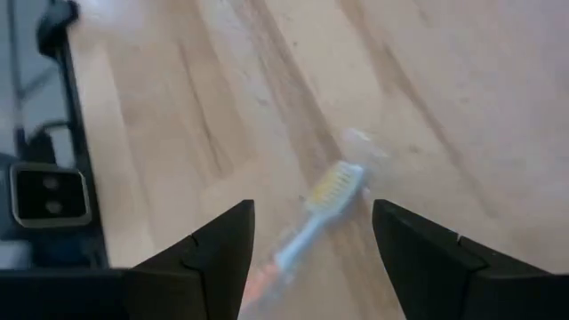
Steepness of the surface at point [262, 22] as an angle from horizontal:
0 degrees
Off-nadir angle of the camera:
24 degrees
